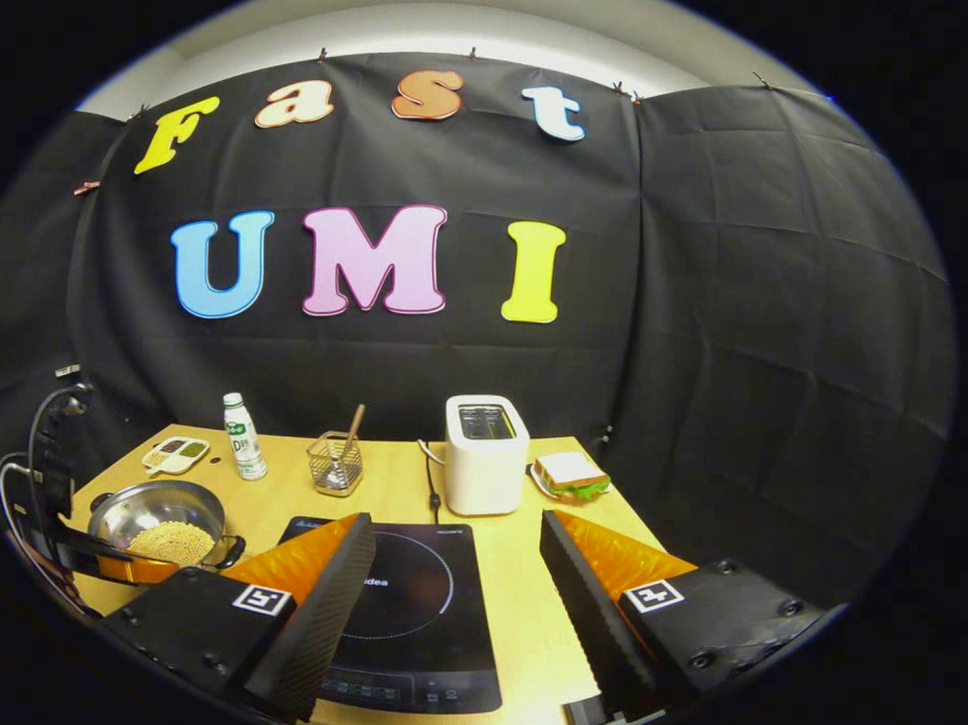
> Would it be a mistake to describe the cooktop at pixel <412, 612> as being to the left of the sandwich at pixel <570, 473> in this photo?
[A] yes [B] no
B
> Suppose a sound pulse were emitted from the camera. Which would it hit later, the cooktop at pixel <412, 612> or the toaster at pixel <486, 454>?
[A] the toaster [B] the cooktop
A
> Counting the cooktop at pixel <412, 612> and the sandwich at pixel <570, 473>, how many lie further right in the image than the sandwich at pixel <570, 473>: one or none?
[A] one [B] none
B
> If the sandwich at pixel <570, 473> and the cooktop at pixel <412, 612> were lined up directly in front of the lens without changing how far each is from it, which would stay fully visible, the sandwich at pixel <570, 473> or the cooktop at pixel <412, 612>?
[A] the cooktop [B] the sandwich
A
